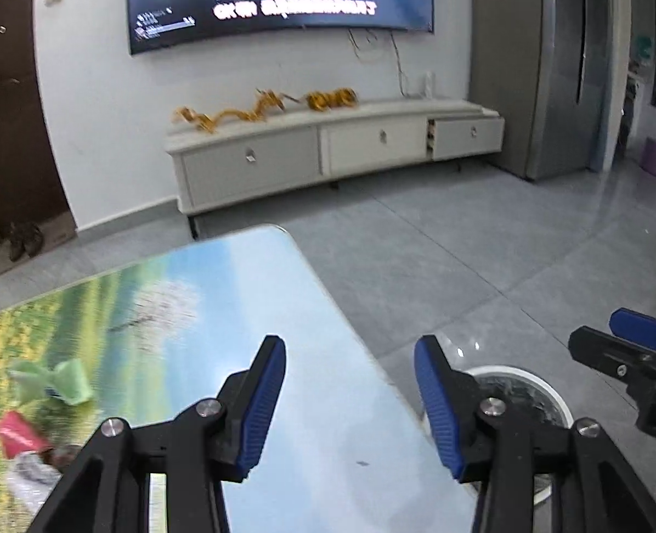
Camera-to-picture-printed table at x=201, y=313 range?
1.1 ft
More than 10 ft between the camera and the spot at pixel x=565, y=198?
No
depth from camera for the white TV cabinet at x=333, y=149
4.7 ft
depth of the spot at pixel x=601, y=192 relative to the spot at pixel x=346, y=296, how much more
2.0 ft
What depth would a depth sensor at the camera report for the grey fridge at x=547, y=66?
4.2 ft
